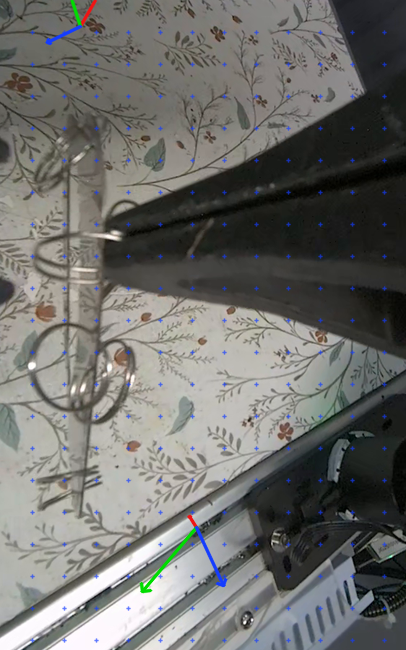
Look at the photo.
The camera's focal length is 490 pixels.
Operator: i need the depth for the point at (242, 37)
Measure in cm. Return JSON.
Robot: {"result_cm": 46.1}
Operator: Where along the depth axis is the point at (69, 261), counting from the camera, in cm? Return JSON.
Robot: {"result_cm": 34.1}
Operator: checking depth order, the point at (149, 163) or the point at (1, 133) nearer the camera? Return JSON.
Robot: {"result": "point at (1, 133)"}
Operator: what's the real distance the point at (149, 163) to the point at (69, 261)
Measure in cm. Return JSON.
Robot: {"result_cm": 10.4}
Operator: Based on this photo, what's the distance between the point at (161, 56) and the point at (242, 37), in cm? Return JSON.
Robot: {"result_cm": 11.0}
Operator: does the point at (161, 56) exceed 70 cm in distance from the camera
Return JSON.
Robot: {"result": false}
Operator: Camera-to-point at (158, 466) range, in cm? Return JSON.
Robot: {"result_cm": 36.0}
